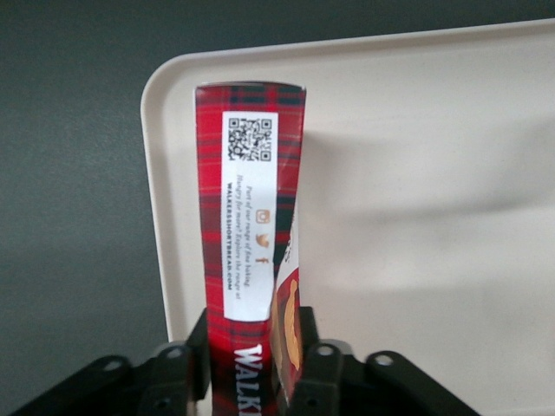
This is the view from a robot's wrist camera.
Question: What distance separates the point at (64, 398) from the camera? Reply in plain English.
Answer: The distance between the camera and the point at (64, 398) comes out to 9 cm.

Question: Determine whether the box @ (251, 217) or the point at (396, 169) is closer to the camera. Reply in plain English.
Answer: Checking the box @ (251, 217) against the point at (396, 169), the one with less depth is the box @ (251, 217).

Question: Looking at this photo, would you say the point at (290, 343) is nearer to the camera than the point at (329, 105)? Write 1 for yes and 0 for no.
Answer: 1

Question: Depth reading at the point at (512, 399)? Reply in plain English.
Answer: In this image, the depth of the point at (512, 399) is roughly 23 cm.

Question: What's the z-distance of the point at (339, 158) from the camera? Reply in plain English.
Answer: The z-distance from the camera to the point at (339, 158) is 22 cm.

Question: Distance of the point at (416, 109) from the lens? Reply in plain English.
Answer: The camera is separated from the point at (416, 109) by 22 cm.

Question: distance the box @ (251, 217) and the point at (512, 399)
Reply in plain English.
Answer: Measured point to point, the box @ (251, 217) and the point at (512, 399) are 25 cm apart.

